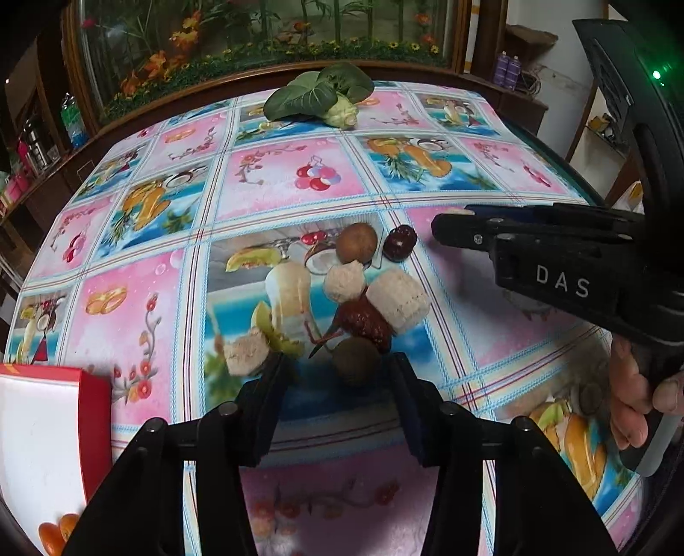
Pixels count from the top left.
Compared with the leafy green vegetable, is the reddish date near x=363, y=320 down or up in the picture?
down
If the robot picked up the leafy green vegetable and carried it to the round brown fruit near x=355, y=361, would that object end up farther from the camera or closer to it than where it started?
closer
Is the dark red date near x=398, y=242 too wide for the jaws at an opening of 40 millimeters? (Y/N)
N.
